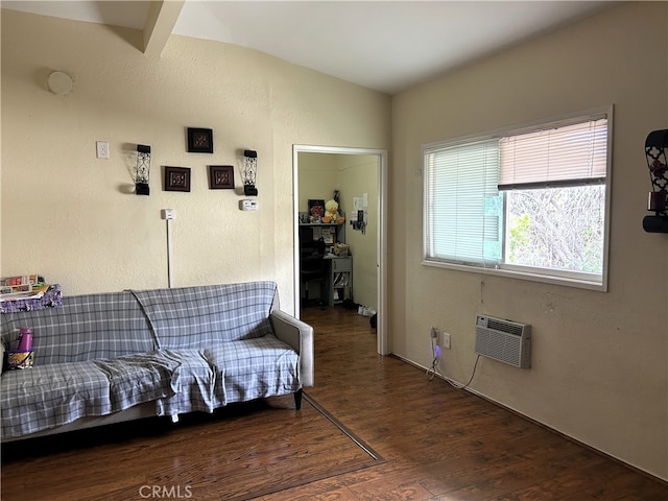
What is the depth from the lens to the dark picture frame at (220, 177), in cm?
376.2
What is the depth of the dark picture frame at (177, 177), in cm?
360.5
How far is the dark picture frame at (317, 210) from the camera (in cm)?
704.7
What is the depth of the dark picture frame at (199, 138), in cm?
366.6
